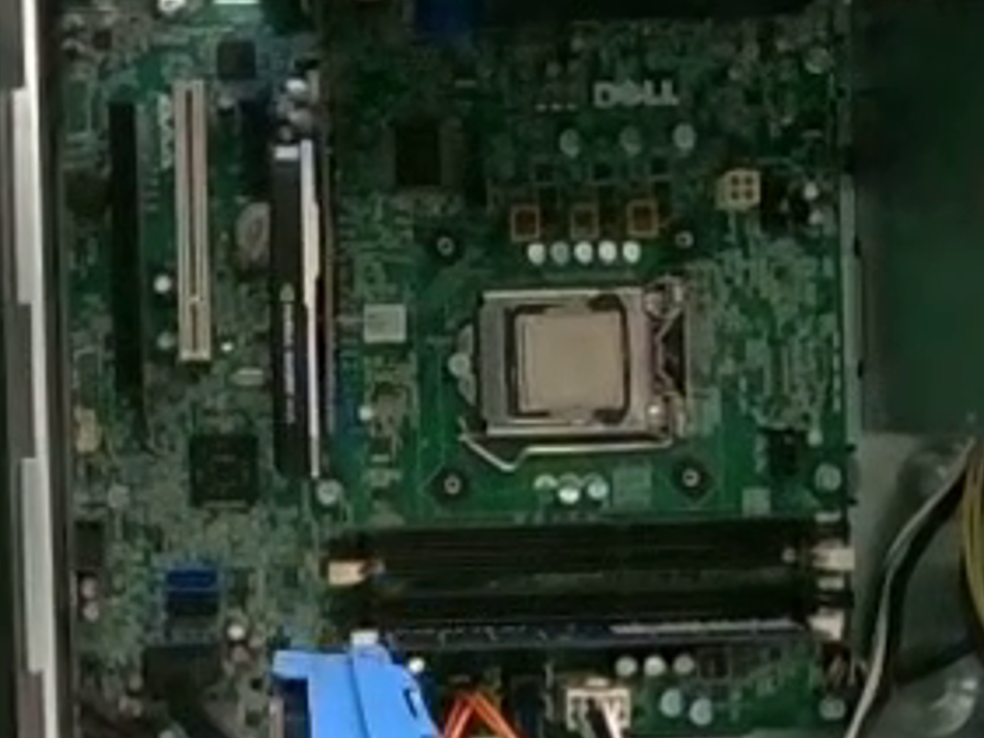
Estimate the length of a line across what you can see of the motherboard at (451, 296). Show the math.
Physical span ≈ 20.1 cm
Opposite edges: (436, 682), (462, 36)
Apparent span = √((462 − 436)² + (682 − 36)²) = 647 px
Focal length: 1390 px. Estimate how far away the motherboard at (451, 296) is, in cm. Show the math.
Depth = focal length × physical span / apparent span = 1390 × 20.1 / 647 = 43.2 cm
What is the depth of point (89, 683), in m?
0.421
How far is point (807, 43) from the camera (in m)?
0.433
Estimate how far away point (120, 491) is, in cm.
43.2
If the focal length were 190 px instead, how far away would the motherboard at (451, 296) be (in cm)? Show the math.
Depth = focal length × physical span / apparent span = 190 × 20.1 / 647 = 5.9 cm
